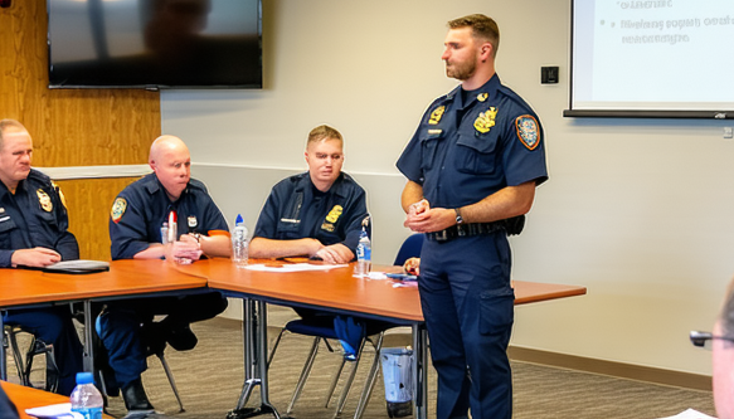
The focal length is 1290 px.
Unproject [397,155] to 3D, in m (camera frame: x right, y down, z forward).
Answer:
(0.20, -0.35, 8.58)

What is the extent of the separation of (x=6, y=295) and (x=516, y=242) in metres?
3.75

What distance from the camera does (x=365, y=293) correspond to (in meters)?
5.33

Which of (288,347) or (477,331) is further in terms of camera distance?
(288,347)

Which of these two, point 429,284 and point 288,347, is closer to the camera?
point 429,284

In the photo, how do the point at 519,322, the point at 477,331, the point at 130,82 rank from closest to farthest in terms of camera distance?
1. the point at 477,331
2. the point at 519,322
3. the point at 130,82

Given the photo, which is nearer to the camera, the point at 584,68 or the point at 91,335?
the point at 91,335

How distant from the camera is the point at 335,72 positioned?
359 inches

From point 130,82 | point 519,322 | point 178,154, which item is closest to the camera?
point 178,154

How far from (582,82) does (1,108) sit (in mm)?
4690

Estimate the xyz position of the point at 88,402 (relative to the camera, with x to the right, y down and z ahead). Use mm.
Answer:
(-594, 411, 2729)

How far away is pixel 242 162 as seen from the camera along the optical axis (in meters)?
9.91

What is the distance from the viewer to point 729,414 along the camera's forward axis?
1.47 m

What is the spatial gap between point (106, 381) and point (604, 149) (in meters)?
3.12

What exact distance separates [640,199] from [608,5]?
1083 mm

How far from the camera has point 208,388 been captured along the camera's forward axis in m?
7.05

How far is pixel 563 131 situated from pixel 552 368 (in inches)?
56.2

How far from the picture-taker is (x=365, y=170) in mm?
8880

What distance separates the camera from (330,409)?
21.4 feet

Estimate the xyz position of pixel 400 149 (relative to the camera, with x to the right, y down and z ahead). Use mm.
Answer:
(222, -391, 8532)

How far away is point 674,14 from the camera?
695cm

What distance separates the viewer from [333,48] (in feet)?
30.0

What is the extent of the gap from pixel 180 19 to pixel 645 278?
13.8ft
